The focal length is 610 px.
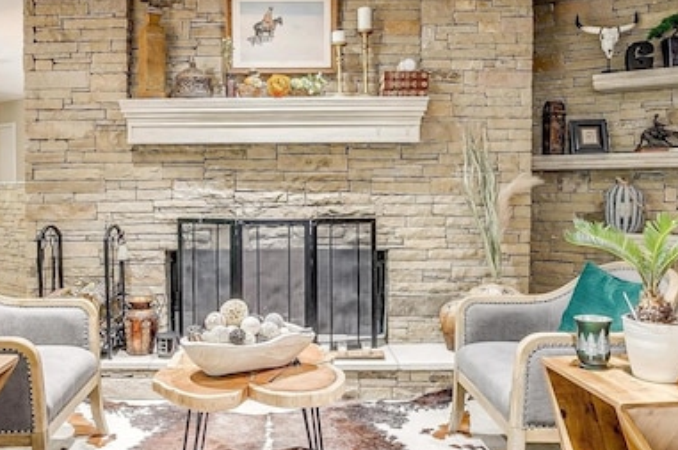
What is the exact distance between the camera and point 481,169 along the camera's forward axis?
144 inches

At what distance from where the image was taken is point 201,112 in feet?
11.2

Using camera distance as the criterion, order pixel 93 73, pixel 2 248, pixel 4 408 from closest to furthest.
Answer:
pixel 4 408, pixel 93 73, pixel 2 248

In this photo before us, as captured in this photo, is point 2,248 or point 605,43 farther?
point 2,248

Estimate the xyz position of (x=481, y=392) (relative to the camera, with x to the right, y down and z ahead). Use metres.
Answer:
(0.55, 0.65, 2.45)

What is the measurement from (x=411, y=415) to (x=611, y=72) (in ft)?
8.10

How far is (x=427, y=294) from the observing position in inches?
146

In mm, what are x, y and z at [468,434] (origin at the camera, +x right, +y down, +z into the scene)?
(580, 949, 2852)

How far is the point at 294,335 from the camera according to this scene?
2130 mm

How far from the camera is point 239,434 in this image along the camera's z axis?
2756mm

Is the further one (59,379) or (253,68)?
(253,68)

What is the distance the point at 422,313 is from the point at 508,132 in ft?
3.93

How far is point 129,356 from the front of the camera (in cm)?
333

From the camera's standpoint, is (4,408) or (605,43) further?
(605,43)

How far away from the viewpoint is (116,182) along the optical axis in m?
3.58

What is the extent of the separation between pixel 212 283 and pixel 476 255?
1590 mm

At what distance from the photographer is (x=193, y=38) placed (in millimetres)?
3593

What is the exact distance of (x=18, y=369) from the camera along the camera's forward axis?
201cm

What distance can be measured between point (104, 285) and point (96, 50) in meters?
1.42

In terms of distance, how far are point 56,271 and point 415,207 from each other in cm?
222

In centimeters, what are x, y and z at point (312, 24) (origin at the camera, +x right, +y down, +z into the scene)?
(-17, -121, 360)

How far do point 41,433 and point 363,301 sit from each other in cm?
203

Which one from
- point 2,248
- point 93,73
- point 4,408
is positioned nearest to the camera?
point 4,408
